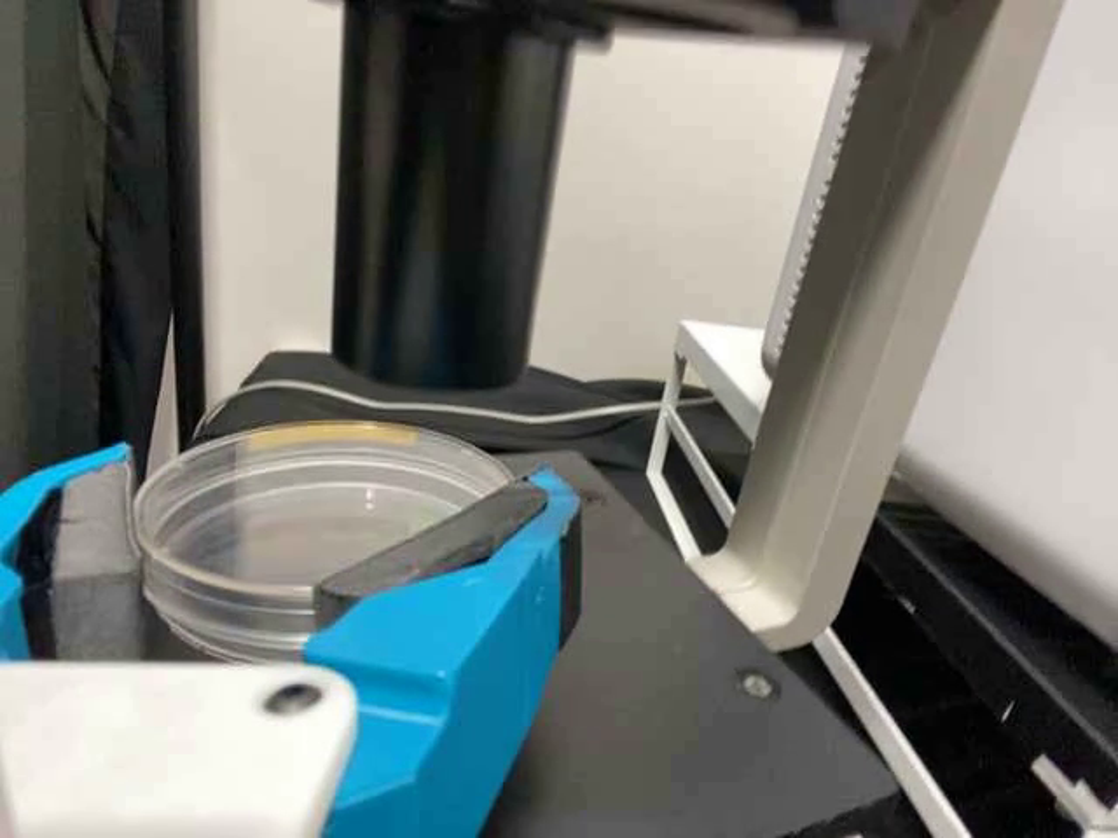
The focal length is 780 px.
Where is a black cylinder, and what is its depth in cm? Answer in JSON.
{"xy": [451, 210], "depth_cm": 14.7}
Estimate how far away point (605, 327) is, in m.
0.870
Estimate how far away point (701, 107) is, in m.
0.793
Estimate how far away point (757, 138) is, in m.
0.812
